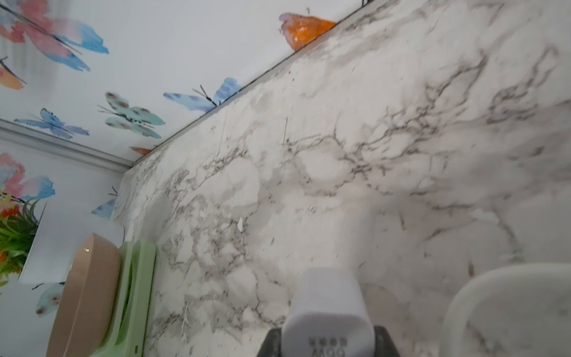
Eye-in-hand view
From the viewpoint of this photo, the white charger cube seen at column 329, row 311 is 8.0 cm away.
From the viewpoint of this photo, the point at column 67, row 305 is 40.7 cm away.
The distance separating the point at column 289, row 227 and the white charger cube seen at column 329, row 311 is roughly 12.0 cm.
